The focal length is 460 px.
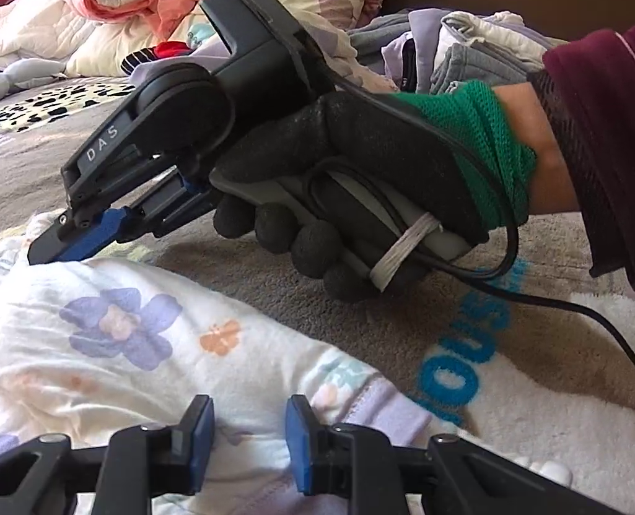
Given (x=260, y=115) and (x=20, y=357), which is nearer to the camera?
(x=20, y=357)

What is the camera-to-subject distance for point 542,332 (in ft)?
0.765

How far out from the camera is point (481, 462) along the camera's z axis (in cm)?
8.2

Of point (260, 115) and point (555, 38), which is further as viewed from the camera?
point (555, 38)

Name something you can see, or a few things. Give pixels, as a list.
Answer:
- black cable [622,336]

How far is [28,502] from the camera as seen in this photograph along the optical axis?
0.184 ft

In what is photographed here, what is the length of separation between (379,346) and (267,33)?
156 mm

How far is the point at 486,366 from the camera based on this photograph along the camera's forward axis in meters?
0.210

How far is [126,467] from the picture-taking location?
0.074 m

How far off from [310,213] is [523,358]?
0.129 metres

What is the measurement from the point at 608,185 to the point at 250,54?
16.3 cm

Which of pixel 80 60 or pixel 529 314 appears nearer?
pixel 529 314

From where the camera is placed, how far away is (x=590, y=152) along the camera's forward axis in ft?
0.527

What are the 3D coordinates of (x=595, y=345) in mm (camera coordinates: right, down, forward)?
(162, 45, 227)

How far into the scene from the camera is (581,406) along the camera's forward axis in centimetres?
19.0

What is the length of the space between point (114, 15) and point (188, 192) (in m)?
0.766

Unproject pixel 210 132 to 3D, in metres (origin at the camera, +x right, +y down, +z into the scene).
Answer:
(-0.046, -0.056, 0.196)

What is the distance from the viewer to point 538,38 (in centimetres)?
56.8
